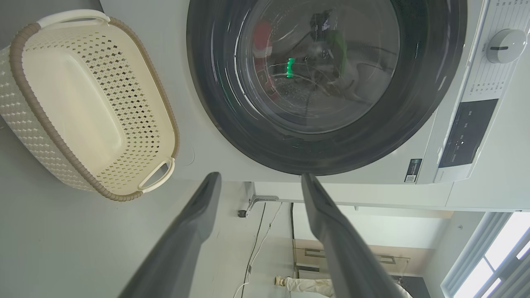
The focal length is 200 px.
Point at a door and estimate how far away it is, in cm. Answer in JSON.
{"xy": [422, 103], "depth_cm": 32.4}
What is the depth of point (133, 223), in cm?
51.0
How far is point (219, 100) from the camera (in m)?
0.407
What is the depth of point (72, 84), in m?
0.368
